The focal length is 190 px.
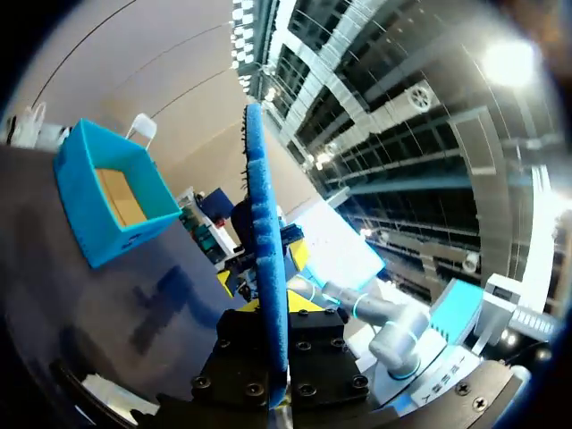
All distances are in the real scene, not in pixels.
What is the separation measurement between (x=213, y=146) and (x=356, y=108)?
409.0 centimetres

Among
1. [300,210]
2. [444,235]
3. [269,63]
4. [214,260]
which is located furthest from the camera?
[269,63]

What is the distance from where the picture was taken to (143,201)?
1.802 feet

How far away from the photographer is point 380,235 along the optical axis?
7.003 m

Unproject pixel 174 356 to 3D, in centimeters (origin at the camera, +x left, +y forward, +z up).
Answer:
(24.9, 29.0, -31.2)

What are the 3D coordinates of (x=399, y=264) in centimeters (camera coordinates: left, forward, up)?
(-470.9, 656.8, -188.5)

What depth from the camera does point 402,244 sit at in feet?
19.858

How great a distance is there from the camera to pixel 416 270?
5.925m

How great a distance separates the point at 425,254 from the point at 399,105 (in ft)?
16.035

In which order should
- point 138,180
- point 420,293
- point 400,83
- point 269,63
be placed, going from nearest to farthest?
point 138,180
point 400,83
point 269,63
point 420,293

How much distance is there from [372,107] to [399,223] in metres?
4.109

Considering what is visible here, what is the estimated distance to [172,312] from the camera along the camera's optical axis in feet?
1.322

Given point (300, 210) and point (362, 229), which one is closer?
point (300, 210)

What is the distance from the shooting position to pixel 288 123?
707.0 centimetres

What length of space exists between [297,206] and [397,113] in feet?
11.926

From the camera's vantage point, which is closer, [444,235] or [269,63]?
[444,235]

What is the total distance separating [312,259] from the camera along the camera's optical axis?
190.2 centimetres

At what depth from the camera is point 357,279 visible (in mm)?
1671

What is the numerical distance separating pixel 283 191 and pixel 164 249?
1901 millimetres

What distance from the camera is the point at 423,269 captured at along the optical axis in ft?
18.842

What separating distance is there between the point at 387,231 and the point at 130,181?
7.801 meters

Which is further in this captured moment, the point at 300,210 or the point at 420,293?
the point at 420,293

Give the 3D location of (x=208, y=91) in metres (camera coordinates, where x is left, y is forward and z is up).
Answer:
(0.943, 1.833, 1.593)
